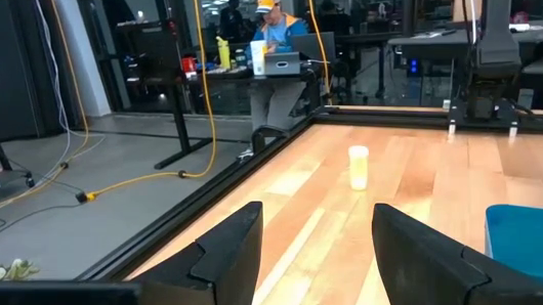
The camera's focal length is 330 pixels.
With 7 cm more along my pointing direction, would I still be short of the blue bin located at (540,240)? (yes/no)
yes
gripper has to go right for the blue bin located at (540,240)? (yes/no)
yes
